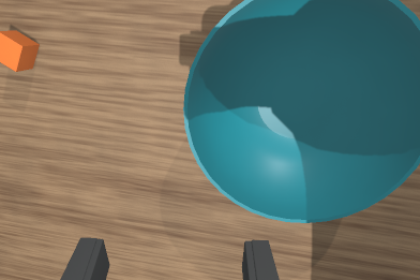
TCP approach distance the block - 23.6 centimeters
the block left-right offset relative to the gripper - 16.2 centimeters left
